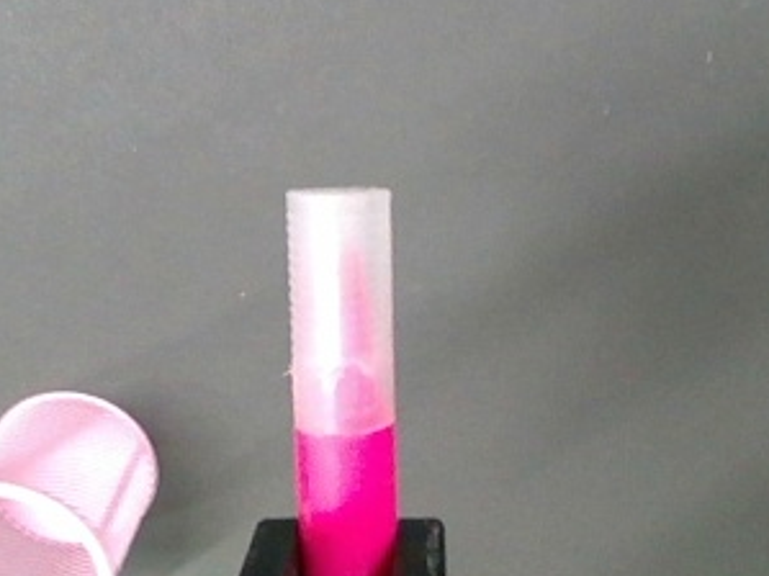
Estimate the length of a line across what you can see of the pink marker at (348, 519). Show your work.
Real size: about 1.4 cm
Endpoints: (300, 521), (395, 519)
Size in pixels = sqrt((395 - 300)^2 + (521 - 519)^2) = 95 px
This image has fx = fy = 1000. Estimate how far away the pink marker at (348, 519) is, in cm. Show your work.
Depth = focal length * real size / size in pixels = 1000 * 1.4 / 95 = 14.7 cm
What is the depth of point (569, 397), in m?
0.481
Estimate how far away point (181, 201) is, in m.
0.450
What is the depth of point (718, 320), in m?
0.473
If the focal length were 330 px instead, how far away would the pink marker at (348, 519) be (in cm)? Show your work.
Depth = focal length * real size / size in pixels = 330 * 1.4 / 95 = 4.9 cm
